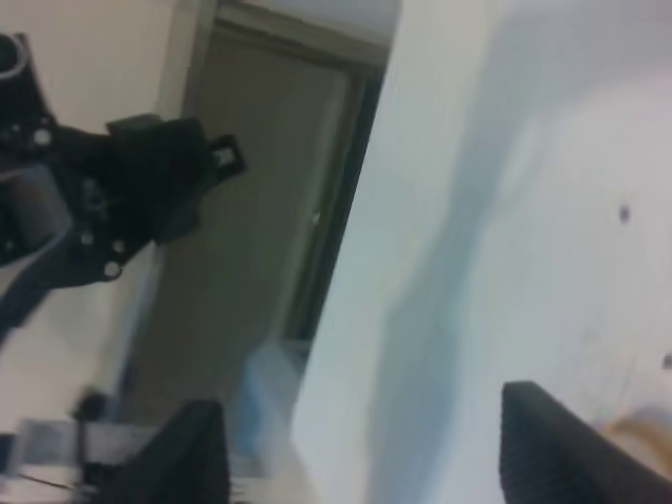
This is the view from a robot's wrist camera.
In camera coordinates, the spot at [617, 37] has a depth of 46 centimetres.
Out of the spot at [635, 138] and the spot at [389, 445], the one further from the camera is the spot at [389, 445].
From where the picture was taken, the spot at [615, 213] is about 43 centimetres away.
